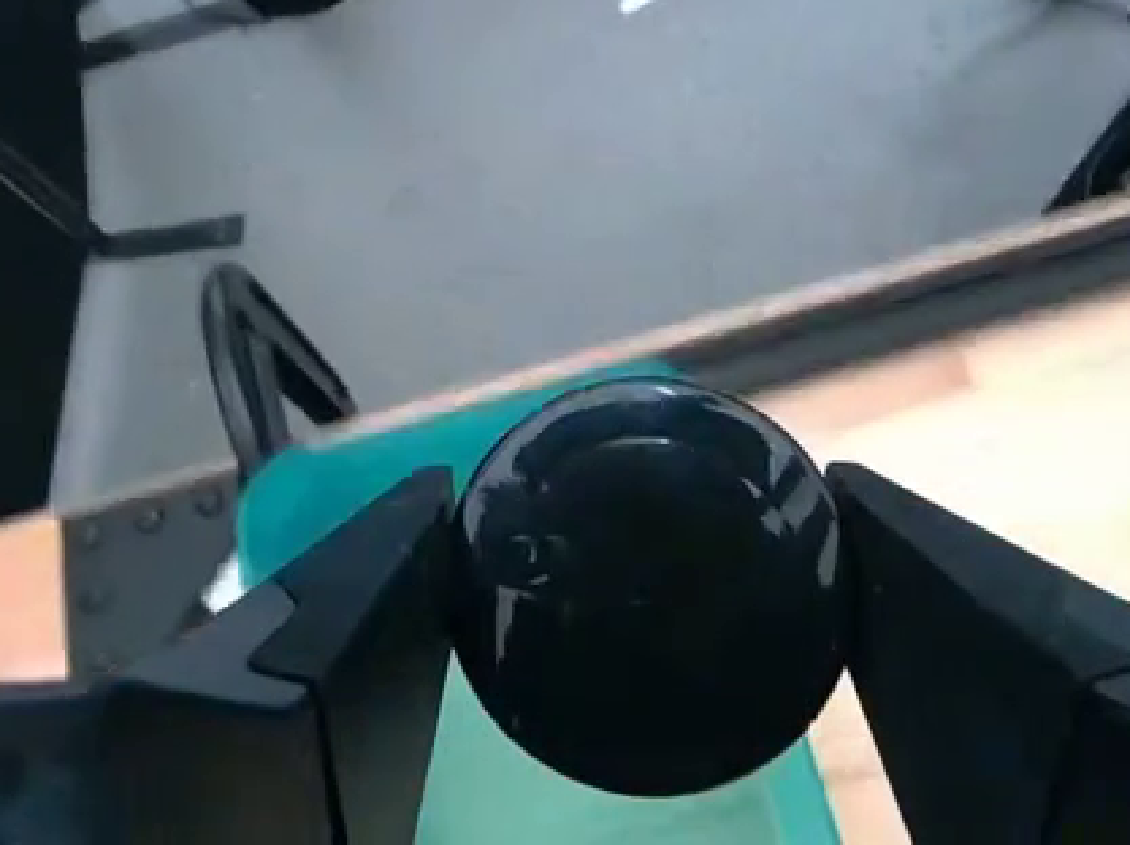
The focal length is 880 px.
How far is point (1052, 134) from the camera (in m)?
1.24
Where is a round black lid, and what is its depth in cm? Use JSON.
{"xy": [654, 521], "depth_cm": 9.0}
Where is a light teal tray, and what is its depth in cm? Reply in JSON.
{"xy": [353, 480], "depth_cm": 23.4}
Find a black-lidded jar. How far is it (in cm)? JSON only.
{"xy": [654, 580], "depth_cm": 8.9}
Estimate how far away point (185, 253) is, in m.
1.33
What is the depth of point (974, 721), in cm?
7.2
